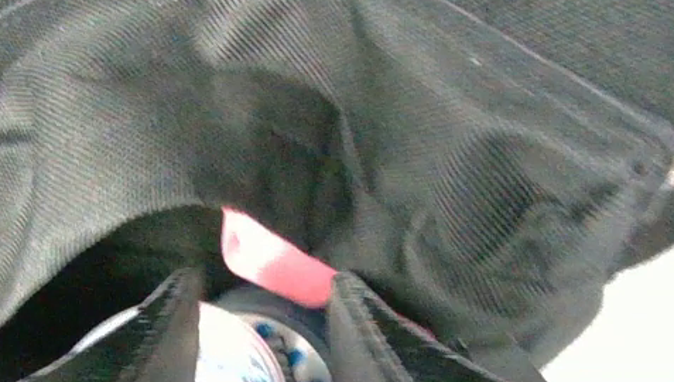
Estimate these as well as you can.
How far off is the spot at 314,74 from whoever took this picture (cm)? I'd estimate 12.1 centimetres.
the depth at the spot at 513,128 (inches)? Depth: 4.5 inches.
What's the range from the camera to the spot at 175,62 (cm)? 11.8 centimetres or so.
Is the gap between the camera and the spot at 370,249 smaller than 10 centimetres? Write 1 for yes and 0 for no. 0
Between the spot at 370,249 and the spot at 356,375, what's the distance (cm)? My estimate is 4.0 centimetres.
